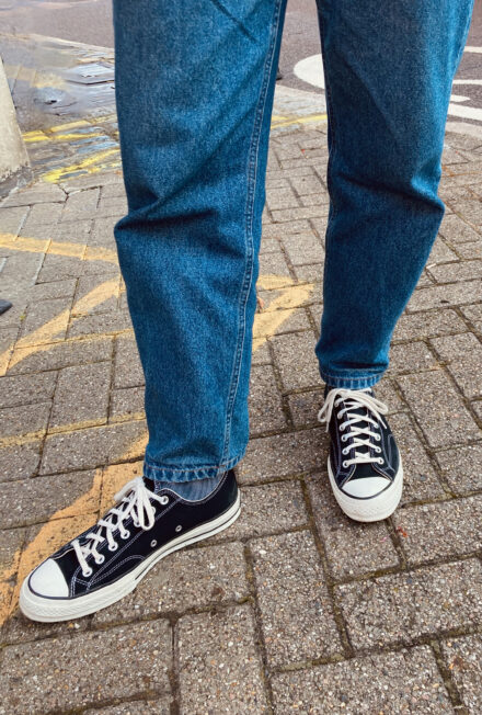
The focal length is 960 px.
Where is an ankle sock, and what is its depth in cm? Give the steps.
Location: (191, 487)
Endpoints: (156, 489), (217, 485)
Span in the image = sqrt((217 - 156)^2 + (489 - 485)^2) = 61 px
Actual span ≈ 7.8 cm
Distance from the camera = focal length * actual span / span in the image = 960 * 7.8 / 61 = 122.8 cm
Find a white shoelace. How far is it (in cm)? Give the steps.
Location: (127, 508)
Endpoints: (79, 563), (149, 491)
Span in the image = sqrt((149 - 79)^2 + (563 - 491)^2) = 100 px
Actual span ≈ 12.5 cm
Distance from the camera = focal length * actual span / span in the image = 960 * 12.5 / 100 = 120.0 cm
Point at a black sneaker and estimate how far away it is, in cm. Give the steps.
Location: (125, 548)
Endpoints: (22, 610), (234, 483)
Span in the image = sqrt((234 - 22)^2 + (610 - 483)^2) = 247 px
Actual span ≈ 30.6 cm
Distance from the camera = focal length * actual span / span in the image = 960 * 30.6 / 247 = 118.9 cm
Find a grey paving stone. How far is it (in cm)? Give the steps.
Location: (365, 685)
Endpoints: (275, 692), (442, 681)
Span in the image = sqrt((442 - 275)^2 + (692 - 681)^2) = 167 px
Actual span ≈ 18.5 cm
Distance from the camera = focal length * actual span / span in the image = 960 * 18.5 / 167 = 106.3 cm
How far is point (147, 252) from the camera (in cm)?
107.3
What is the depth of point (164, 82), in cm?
99.6
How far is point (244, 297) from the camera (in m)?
1.147
